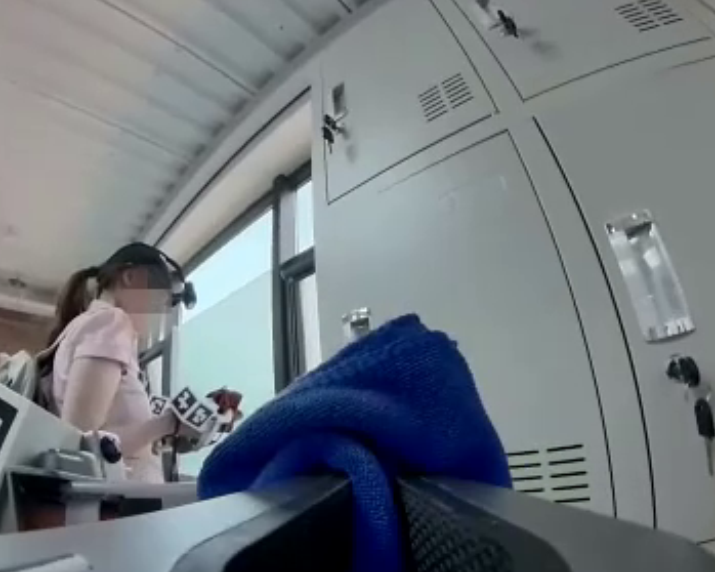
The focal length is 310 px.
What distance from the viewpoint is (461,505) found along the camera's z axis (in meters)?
0.068

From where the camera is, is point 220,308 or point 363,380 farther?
point 220,308

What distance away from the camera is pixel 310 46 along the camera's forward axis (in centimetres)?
146.2

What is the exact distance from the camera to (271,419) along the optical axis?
10.1 centimetres

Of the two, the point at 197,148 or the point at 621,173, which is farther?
the point at 197,148

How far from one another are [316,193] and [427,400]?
431 mm

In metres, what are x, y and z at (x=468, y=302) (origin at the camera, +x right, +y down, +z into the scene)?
(0.105, 0.015, 0.284)

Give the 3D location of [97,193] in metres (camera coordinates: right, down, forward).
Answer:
(-2.125, -0.785, 2.111)

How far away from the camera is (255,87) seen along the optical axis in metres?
1.658

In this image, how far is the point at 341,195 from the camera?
0.441 meters

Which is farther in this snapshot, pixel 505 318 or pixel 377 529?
pixel 505 318

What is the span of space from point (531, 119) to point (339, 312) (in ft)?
1.031

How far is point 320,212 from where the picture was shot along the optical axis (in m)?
0.461

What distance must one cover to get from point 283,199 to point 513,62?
1.693 m

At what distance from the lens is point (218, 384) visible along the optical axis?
6.481 ft

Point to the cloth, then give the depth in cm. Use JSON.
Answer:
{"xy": [365, 501], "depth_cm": 8.4}

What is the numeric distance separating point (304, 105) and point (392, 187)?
1440mm

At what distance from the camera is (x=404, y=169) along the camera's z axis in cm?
37.9
